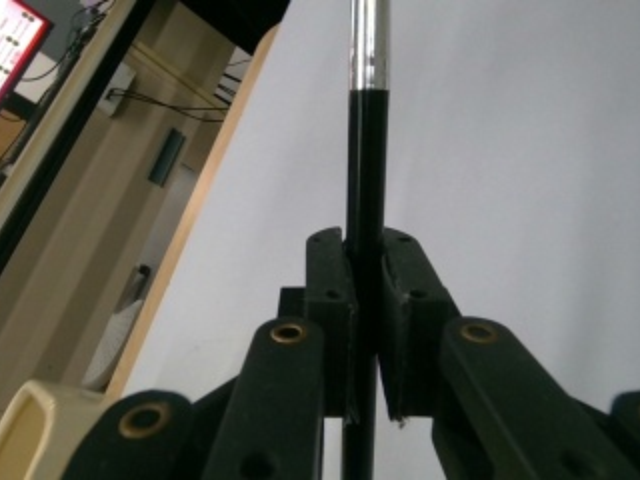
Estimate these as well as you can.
From the camera's viewpoint, is the spot at pixel x=329, y=393 closer in than the spot at pixel x=487, y=195? Return a boolean.
Answer: True
What's the depth of the spot at pixel x=95, y=169 in this frame? Use inches. Round it. Don't use digits.
Answer: Fifty-two inches
Order the spot at pixel x=523, y=355 and the spot at pixel x=509, y=201 by distance to the camera: which is closest?
Answer: The spot at pixel x=523, y=355
Which has the lower depth value, the spot at pixel x=629, y=185 or the spot at pixel x=175, y=79?
Answer: The spot at pixel x=629, y=185
The spot at pixel x=487, y=195 is how far from the spot at pixel x=629, y=185? Use inches. Round it. Don't use digits.
Answer: Two inches
Straight-line distance, the spot at pixel x=509, y=201 to the spot at pixel x=523, y=355? Use inches. Round it. Don't use digits.
Answer: Six inches
